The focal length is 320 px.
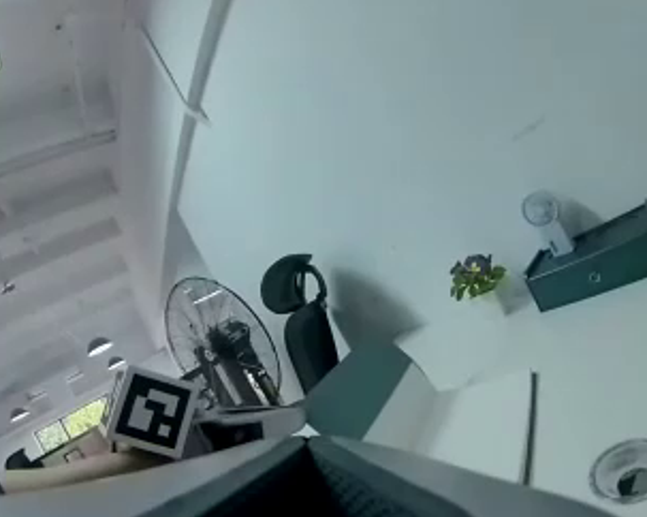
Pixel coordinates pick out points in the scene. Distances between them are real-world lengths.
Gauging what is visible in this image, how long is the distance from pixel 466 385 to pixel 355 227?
0.624 metres

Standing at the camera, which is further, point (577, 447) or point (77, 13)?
point (77, 13)

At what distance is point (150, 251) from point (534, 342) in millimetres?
3480

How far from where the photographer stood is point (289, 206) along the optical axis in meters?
1.216

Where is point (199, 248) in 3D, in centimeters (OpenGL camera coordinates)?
(-88.2, 7.1, -220.7)

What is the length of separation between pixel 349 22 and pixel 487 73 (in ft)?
1.285

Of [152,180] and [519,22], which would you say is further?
[152,180]

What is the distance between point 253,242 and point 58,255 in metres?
3.587

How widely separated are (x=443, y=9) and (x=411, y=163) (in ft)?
1.166

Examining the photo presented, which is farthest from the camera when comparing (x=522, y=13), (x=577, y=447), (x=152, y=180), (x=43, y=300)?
(x=43, y=300)

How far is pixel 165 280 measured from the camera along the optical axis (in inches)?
136.70

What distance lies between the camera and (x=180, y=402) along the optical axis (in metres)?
0.239

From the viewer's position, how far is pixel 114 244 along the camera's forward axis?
4000mm

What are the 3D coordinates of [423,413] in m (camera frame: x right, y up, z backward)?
(0.143, -0.218, -0.418)

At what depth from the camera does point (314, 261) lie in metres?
1.226

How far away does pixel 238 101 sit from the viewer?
1210 millimetres

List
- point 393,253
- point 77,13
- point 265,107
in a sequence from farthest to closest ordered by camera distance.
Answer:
point 77,13, point 265,107, point 393,253

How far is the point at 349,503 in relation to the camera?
0.078 m

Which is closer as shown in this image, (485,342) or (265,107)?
(485,342)

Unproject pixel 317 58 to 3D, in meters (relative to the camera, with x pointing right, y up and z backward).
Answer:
(-0.016, 0.577, -0.850)

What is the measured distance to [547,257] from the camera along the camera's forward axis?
55.8cm

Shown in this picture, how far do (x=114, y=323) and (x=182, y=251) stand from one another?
292.4 centimetres

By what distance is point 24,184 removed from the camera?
8.480 ft
